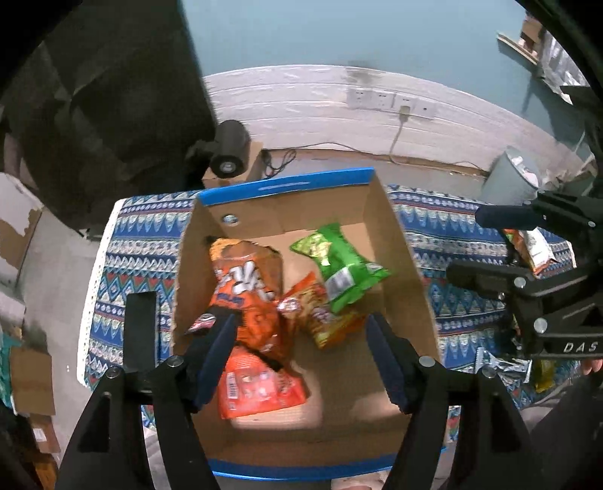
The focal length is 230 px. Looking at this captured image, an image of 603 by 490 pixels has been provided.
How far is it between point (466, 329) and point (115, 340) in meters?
0.570

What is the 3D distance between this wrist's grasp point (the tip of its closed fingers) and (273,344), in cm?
10.9

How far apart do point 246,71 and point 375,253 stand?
0.737 metres

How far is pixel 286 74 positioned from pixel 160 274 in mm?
719

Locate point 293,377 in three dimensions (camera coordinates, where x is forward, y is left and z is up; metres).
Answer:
(0.236, 0.007, -0.141)

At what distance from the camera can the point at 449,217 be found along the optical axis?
1.111 ft

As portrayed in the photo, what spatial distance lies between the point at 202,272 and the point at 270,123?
76.4cm

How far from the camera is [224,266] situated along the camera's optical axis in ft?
0.842

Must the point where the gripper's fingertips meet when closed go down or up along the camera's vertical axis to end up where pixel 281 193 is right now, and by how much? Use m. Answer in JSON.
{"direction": "up", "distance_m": 0.109}

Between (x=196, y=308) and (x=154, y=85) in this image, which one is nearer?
(x=196, y=308)

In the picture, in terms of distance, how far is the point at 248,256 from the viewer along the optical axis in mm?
258

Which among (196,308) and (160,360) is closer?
(196,308)

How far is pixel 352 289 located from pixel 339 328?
0.045m

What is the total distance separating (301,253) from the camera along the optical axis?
1.041ft

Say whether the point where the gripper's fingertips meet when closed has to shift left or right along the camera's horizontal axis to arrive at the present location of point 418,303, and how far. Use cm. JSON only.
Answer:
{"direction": "right", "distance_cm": 11.0}

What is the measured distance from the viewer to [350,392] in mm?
242

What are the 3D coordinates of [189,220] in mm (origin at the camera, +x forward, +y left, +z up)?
(248, 129, 39)

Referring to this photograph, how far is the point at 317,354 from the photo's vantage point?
0.266m

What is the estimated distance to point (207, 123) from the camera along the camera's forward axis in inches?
27.65

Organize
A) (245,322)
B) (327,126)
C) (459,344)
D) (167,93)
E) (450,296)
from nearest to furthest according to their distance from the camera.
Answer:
(245,322) < (459,344) < (450,296) < (167,93) < (327,126)

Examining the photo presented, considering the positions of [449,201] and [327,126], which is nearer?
[449,201]

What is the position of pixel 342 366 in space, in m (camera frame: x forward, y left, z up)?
(0.258, -0.053, -0.138)

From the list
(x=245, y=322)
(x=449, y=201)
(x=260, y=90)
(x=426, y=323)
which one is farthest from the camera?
(x=260, y=90)

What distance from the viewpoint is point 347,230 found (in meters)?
0.345

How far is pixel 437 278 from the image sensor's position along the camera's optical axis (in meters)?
0.295

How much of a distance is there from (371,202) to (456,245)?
182mm

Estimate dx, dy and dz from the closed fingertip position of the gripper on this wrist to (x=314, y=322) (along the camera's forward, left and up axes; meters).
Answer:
(0.103, -0.016, -0.036)
